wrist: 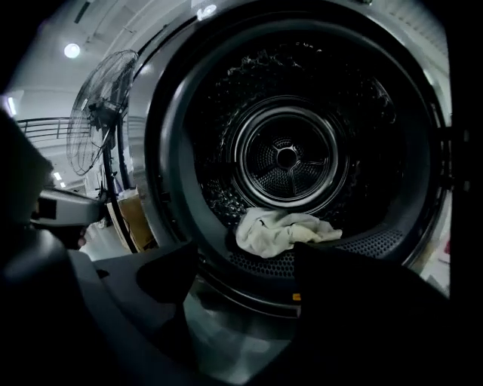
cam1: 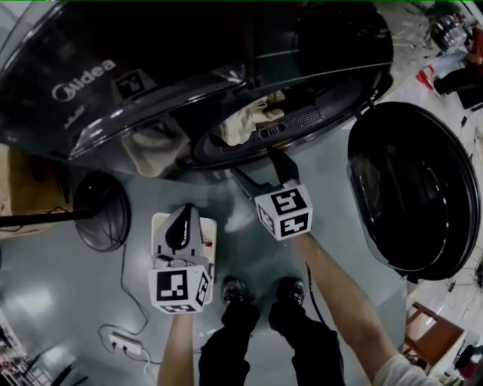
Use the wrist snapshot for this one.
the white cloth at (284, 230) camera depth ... 18 cm
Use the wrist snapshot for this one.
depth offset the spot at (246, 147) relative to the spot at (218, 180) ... 8 cm
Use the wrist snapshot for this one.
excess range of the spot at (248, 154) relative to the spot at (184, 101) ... 45 cm
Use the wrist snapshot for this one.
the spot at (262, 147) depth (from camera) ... 54 cm
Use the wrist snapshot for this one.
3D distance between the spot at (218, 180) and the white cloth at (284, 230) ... 35 cm
